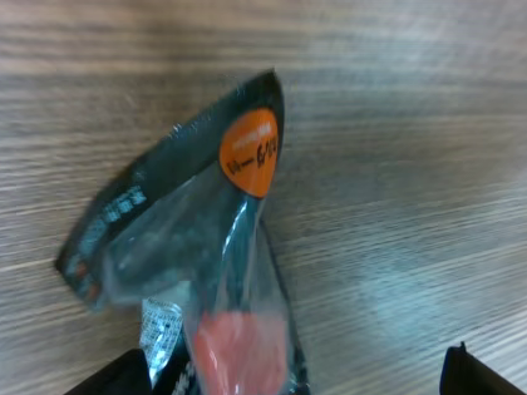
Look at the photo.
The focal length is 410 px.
* **jaw tips to the packet at column 165, row 251 forward along the gripper's axis:** 2.7 cm
* **up/down move to align with the packet at column 165, row 251 (tool frame):** Up 1.6 cm
* **left/right shift for the packet at column 165, row 251:** Left 3.6 cm
